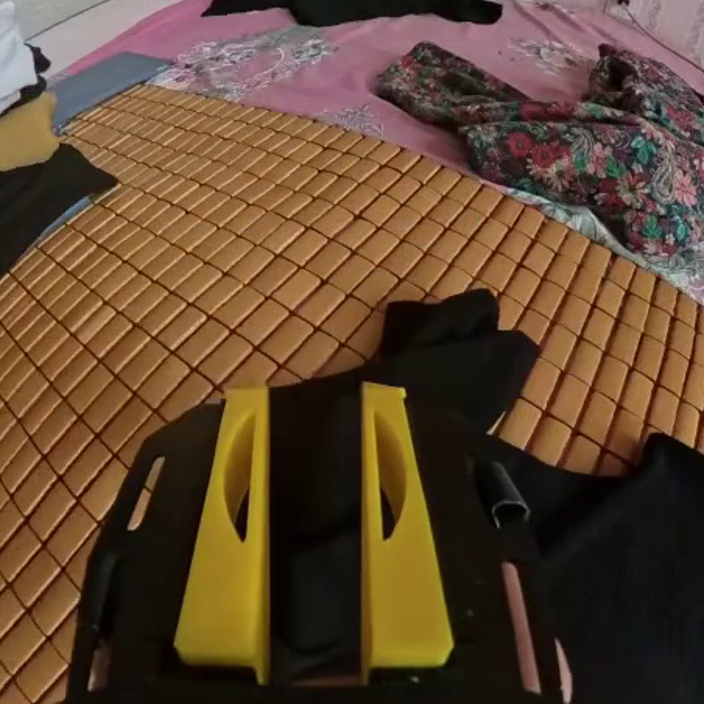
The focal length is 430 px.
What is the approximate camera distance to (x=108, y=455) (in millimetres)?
252

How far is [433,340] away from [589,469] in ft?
0.437

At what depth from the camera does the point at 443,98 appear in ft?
1.573

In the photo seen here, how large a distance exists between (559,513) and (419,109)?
1.439ft

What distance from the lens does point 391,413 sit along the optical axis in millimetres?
101

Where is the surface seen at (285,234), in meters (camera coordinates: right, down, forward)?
(-0.055, -0.100, 0.362)

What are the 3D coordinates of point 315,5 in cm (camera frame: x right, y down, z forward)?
(-5.6, -68.7, 71.6)

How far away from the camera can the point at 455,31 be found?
69.0 centimetres

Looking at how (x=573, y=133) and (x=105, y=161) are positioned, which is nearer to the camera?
(x=573, y=133)

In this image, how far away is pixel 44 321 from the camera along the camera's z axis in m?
0.314

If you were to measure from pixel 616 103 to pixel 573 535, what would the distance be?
419mm

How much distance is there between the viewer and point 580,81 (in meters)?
0.595

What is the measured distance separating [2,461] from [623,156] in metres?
0.589

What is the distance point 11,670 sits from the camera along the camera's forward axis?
0.549 feet

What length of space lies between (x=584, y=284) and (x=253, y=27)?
786 mm

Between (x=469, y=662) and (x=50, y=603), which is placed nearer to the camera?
(x=469, y=662)

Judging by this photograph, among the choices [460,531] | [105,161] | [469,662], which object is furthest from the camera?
[105,161]

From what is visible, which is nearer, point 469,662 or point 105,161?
point 469,662

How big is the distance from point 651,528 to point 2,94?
571mm

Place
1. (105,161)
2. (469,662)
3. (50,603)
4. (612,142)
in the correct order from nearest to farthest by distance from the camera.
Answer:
(469,662) → (50,603) → (612,142) → (105,161)

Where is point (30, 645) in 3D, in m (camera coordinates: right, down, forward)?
(-0.193, 0.176, 0.179)

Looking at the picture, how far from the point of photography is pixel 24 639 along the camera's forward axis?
0.594 ft

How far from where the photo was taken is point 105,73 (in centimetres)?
60.3
